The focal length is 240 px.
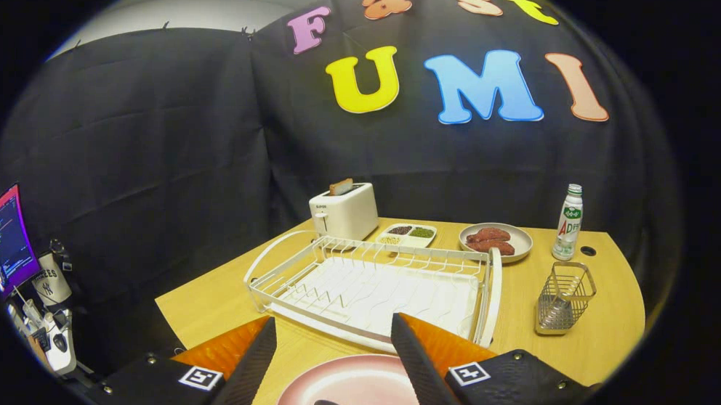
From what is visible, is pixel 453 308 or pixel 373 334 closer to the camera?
pixel 373 334

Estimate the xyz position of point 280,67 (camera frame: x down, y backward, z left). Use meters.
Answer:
(-0.783, -0.949, 0.362)

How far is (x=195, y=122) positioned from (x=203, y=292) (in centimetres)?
81.8

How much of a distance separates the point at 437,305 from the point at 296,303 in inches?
10.43

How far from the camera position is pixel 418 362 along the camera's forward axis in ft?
0.27

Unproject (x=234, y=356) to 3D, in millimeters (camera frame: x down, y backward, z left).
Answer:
(78, -73, 55)

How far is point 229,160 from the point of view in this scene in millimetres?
947

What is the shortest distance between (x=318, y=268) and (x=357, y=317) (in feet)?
0.68

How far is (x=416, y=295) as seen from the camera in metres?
0.40

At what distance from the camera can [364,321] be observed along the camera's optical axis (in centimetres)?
34.5

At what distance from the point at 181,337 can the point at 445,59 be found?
1130 mm

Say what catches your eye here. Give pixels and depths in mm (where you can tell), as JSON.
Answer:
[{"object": "monitor", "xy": [10, 239]}, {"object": "white wire dish rack", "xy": [373, 286]}, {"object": "pink plate", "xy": [364, 401], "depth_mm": 191}, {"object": "white toaster", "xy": [344, 210], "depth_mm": 629}, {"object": "bottle", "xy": [567, 223]}, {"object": "wooden table", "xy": [211, 303], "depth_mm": 418}]

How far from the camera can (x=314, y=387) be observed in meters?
0.22

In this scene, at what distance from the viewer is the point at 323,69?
2.812ft

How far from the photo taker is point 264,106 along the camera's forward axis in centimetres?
106.2

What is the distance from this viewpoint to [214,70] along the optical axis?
2.677ft

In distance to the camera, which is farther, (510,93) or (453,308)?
(510,93)

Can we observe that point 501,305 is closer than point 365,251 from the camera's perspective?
Yes
